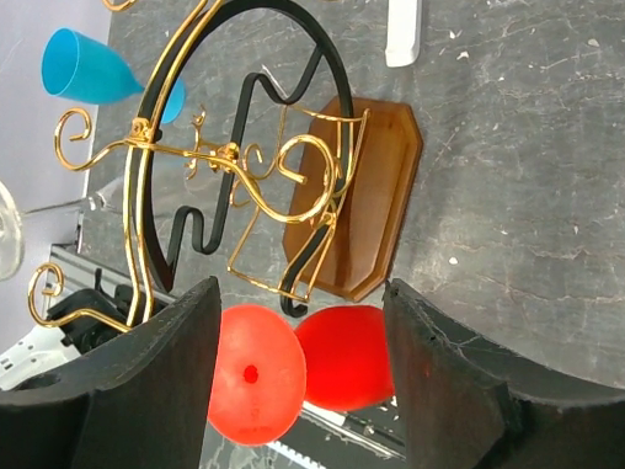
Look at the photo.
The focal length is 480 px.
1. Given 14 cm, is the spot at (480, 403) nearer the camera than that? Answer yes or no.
Yes
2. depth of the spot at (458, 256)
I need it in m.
About 0.472 m.
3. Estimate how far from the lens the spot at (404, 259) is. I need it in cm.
Maybe 50.3 cm.
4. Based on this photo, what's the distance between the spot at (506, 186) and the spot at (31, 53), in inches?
Straight line: 29.5 in.
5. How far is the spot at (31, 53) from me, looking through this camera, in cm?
Somewhere near 76.4 cm.
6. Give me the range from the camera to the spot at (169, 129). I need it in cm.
That's 70.1 cm.
